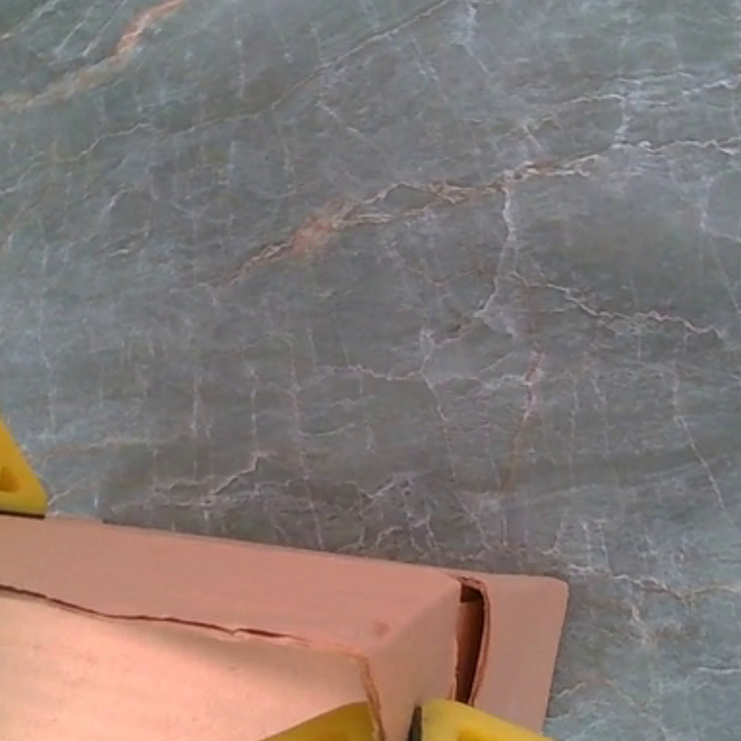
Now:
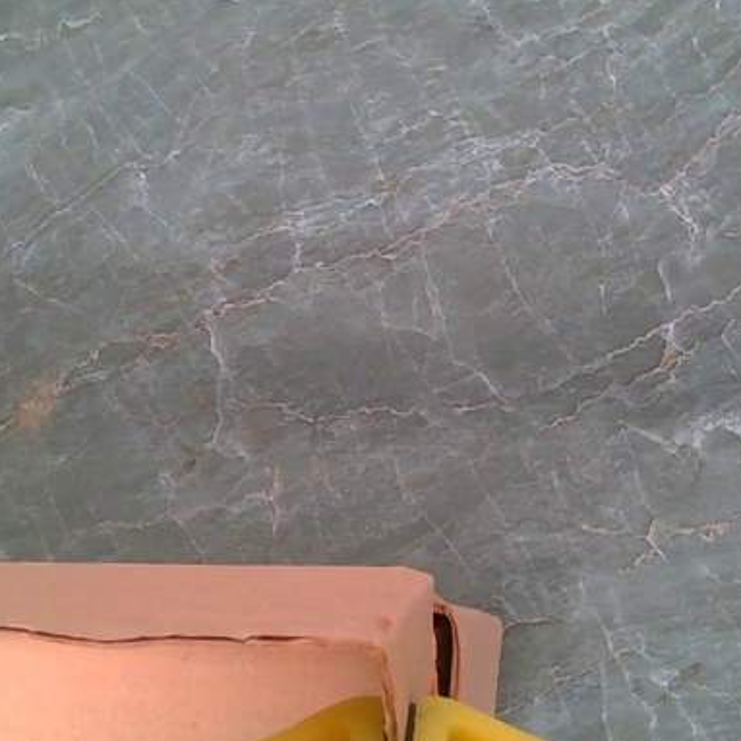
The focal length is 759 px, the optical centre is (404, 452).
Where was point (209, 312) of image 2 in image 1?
[511, 174]
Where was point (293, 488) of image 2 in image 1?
[555, 379]
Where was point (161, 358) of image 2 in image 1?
[449, 212]
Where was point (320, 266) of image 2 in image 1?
[645, 146]
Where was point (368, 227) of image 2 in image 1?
[712, 112]
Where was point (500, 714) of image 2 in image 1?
[719, 672]
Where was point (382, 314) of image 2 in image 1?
[702, 214]
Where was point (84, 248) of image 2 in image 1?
[394, 80]
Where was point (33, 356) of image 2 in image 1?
[321, 184]
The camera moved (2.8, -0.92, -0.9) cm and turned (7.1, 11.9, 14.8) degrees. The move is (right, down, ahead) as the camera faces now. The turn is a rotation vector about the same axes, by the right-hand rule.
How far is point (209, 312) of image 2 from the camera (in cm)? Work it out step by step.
Match in image 1: (511, 174)
Lens distortion: small
Corrected for the turn = (511, 174) rotated by (-7.1, -11.9, -14.8) degrees = (293, 278)
Shift in x = 293 - 209 = 84 px
Pixels from centre = 293 - 404 = -111 px
Depth = (focal length * move right - pixels from centre * move ahead) / shift = (759 * 2.8 - (-111) * (-0.9)) / 84 = (2125.2 - 99.9) / 84 = 2025.3 / 84 = 24.1 cm
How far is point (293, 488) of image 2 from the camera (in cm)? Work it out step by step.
Match in image 1: (555, 379)
Lens distortion: small
Corrected for the turn = (555, 379) rotated by (-7.1, -11.9, -14.8) degrees = (385, 458)
Shift in x = 385 - 293 = 92 px
Pixels from centre = 385 - 404 = -19 px
Depth = (focal length * move right - pixels from centre * move ahead) / shift = (759 * 2.8 - (-19) * (-0.9)) / 92 = (2125.2 - 17.1) / 92 = 2108.1 / 92 = 22.9 cm
